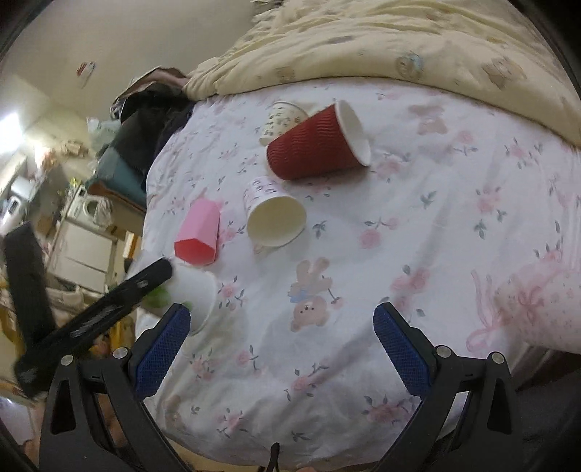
<question>Let me know the depth of the surface at <244, 356>.</question>
<answer>23.8 cm</answer>
<question>For this image, determine the depth of the surface at <321, 67>.</question>
<answer>33.1 cm</answer>
<question>If I'm looking through this camera, how far away is the surface at <424, 103>?</question>
<answer>21.8 cm</answer>
<question>The surface at <228, 87> to the surface at <234, 134>, how far?</question>
<answer>24.9 cm</answer>
